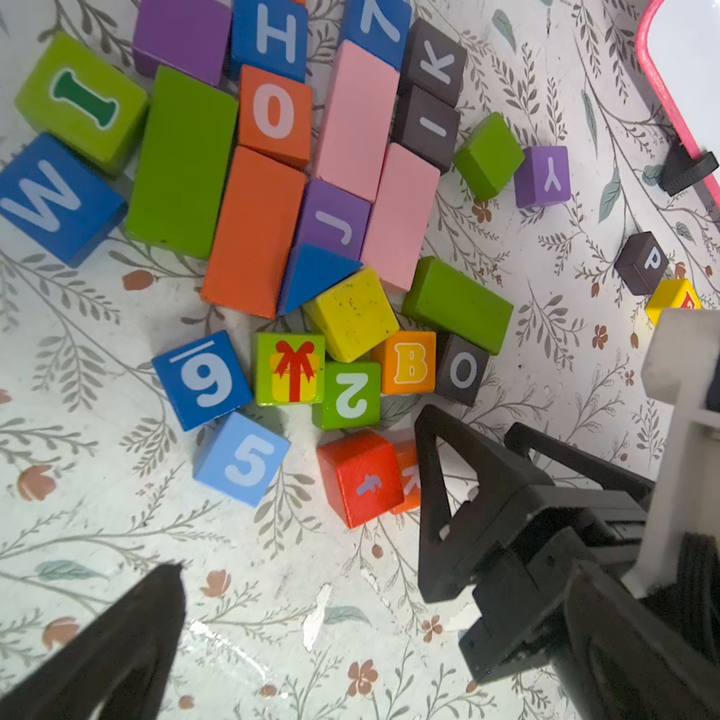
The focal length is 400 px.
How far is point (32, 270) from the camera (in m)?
0.14
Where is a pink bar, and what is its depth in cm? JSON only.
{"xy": [407, 193], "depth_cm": 19.5}
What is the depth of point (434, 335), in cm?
20.2
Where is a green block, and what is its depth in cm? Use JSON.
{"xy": [78, 101], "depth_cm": 13.3}
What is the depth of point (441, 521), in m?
0.17
